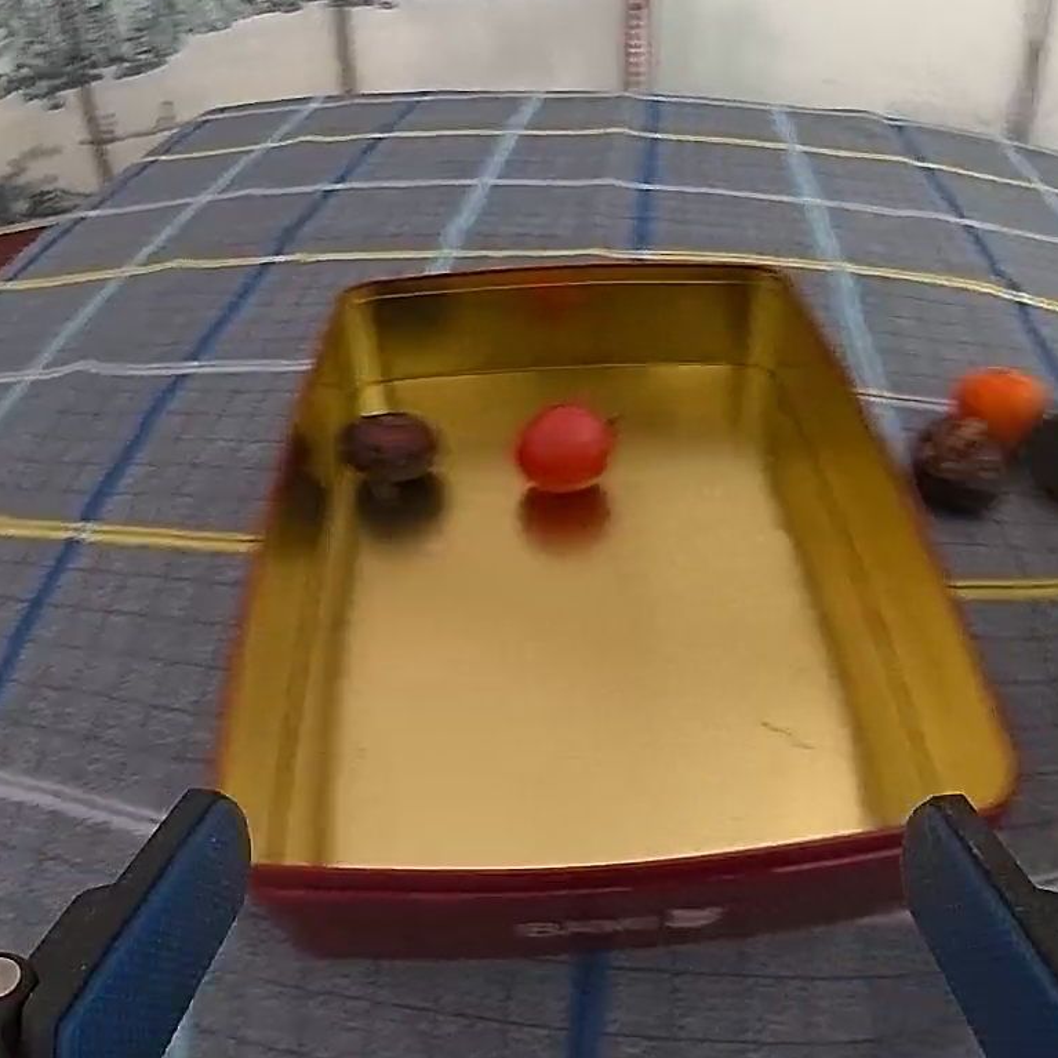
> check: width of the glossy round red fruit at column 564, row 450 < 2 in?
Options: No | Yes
Yes
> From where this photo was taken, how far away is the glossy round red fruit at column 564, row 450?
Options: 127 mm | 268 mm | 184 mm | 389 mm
268 mm
